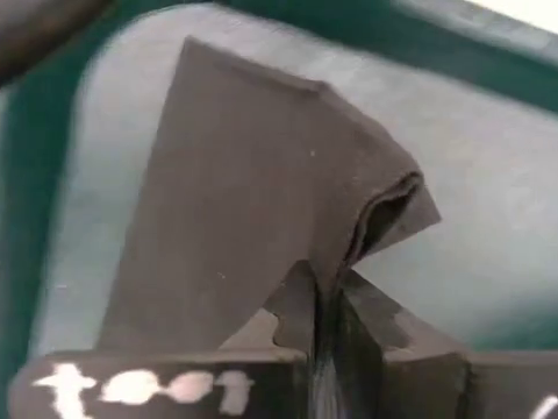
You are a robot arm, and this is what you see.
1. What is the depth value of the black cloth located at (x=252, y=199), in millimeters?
137 millimeters.
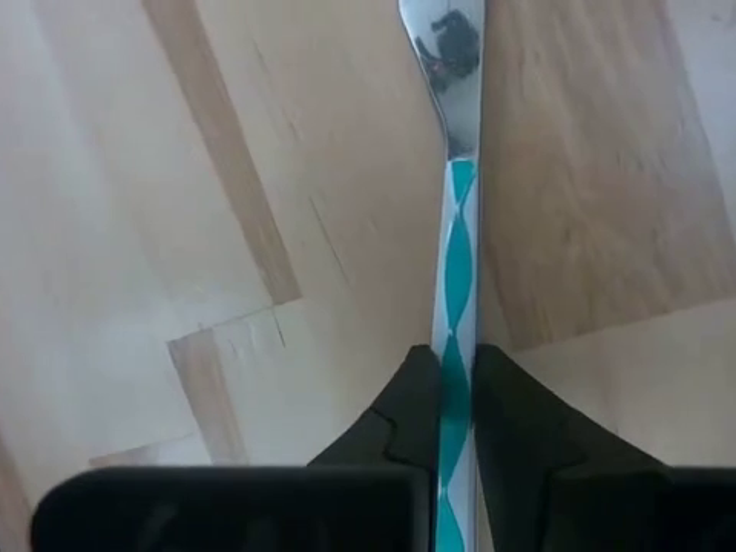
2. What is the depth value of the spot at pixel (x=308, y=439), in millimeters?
91 millimeters.
